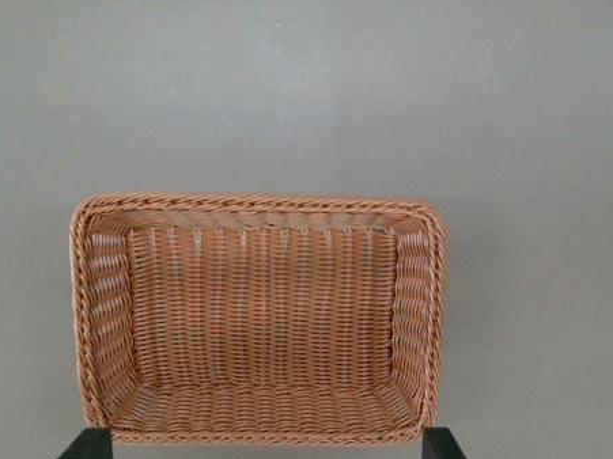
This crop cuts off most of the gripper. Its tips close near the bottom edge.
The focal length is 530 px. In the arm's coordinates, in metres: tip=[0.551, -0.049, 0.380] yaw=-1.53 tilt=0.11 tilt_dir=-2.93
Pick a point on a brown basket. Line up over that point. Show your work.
Brown basket: at (241, 319)
Spot straight below the gripper: (284, 229)
Error right in the picture ≈ -0.048 m
Error up in the picture ≈ -0.095 m
Picture right, in the arm's axes = (cos(yaw), sin(yaw)) = (cos(-1.53), sin(-1.53)) = (0.041, -0.999)
Picture up, in the arm's axes = (-sin(yaw), cos(yaw)) = (0.999, 0.041)
Move = error right · picture right + error up · picture up = -0.048 · (0.041, -0.999) + (-0.095) · (0.999, 0.041) = (-0.097, 0.044) m
Target = tip + move = (0.551, -0.049) + (-0.097, 0.044) = (0.454, -0.005) m
Distance to move = √((-0.097)² + 0.044²) = 0.107 m
Lined up to begin with (within 0.02 m)? 0.107 ≥ 0.02, so no
